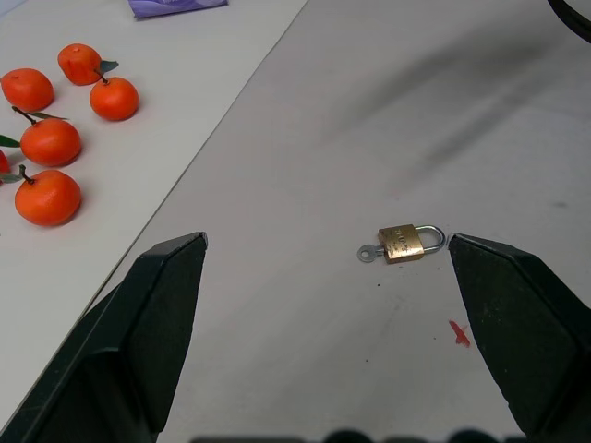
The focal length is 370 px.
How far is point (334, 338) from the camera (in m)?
0.201
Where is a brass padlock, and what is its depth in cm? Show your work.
Position in the image: (401, 245)
Opposite edges: (358, 250), (445, 237)
Span in the image = √((445 - 358)² + (250 - 237)²) = 88 px
True span ≈ 5.7 cm
Distance = focal length × true span / span in the image = 370 × 5.7 / 88 = 24.0 cm
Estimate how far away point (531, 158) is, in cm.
27.1
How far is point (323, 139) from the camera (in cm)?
29.7
